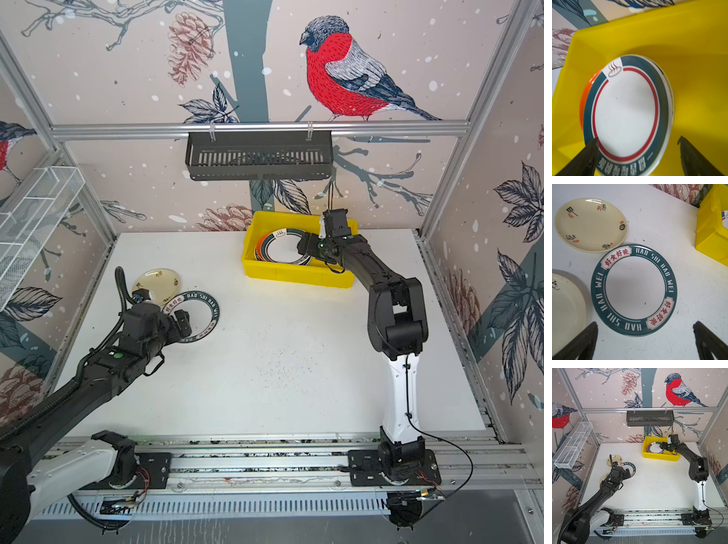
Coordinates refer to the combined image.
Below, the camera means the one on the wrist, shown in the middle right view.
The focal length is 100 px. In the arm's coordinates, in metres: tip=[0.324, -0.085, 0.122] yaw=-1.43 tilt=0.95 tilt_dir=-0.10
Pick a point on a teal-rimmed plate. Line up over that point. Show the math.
Teal-rimmed plate: pixel (634, 289)
Where the gripper would land: (628, 323)
Offset right in the image ≈ 0.011 m
Offset up in the image ≈ 0.062 m
Image right, in the arm's axes = (cos(yaw), sin(yaw)) = (cos(-1.43), sin(-1.43)) = (0.140, -0.990)
Image up, in the arm's axes = (-sin(yaw), cos(yaw)) = (0.990, 0.140)
Move = offset right × image right + offset up × image up = 0.011 × (0.140, -0.990) + 0.062 × (0.990, 0.140) = (0.063, -0.002) m
New position = tip + move = (0.324, -0.085) + (0.063, -0.002) = (0.387, -0.087) m
Length of the move = √(0.063² + (-0.002)²) = 0.063 m
Lined up before the move (within 0.02 m)? 0.063 ≥ 0.02, so no
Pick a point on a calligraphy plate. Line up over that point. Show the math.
Calligraphy plate: pixel (590, 225)
Where the gripper would land: (628, 323)
Offset right in the image ≈ -0.104 m
Offset up in the image ≈ 0.201 m
Image right, in the arm's axes = (cos(yaw), sin(yaw)) = (cos(-1.43), sin(-1.43)) = (0.140, -0.990)
Image up, in the arm's axes = (-sin(yaw), cos(yaw)) = (0.990, 0.140)
Move = offset right × image right + offset up × image up = -0.104 × (0.140, -0.990) + 0.201 × (0.990, 0.140) = (0.184, 0.131) m
New position = tip + move = (0.324, -0.085) + (0.184, 0.131) = (0.508, 0.046) m
Length of the move = √(0.184² + 0.131²) = 0.226 m
Lined up before the move (within 0.02 m)? 0.226 ≥ 0.02, so no
